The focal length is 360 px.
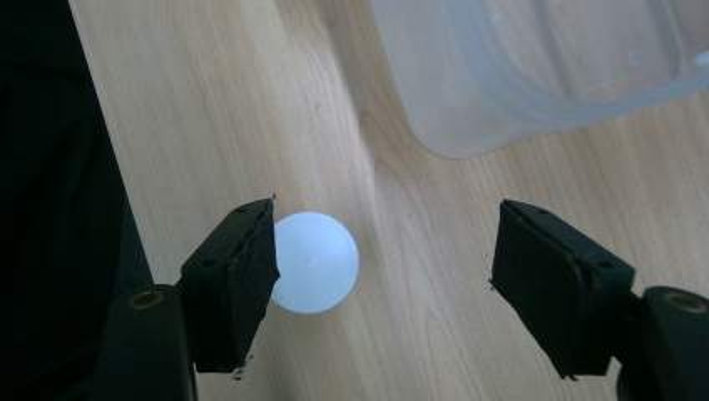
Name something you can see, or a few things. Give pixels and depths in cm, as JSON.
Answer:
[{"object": "small white ball", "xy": [313, 261], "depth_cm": 14.5}]

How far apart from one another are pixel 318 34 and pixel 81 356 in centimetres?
30.2

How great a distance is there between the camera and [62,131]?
234 mm

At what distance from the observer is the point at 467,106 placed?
210 mm

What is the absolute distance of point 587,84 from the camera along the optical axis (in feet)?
0.712

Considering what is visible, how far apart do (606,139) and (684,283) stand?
97 millimetres

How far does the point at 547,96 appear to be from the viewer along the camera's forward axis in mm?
214

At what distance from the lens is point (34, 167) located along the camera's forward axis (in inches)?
8.88

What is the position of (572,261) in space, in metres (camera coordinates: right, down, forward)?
(0.043, 0.012, 0.071)

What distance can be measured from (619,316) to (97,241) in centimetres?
29.9

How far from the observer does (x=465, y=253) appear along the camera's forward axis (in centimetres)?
20.5

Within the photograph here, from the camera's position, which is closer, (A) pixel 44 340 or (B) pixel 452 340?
(B) pixel 452 340

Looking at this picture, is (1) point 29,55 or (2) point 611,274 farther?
(1) point 29,55

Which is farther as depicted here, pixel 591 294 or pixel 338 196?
pixel 338 196

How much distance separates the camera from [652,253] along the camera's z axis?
21.5cm

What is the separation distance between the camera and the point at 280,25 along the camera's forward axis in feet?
0.669

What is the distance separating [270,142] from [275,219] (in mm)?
42

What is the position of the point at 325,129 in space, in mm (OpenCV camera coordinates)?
(-16, -39, 203)
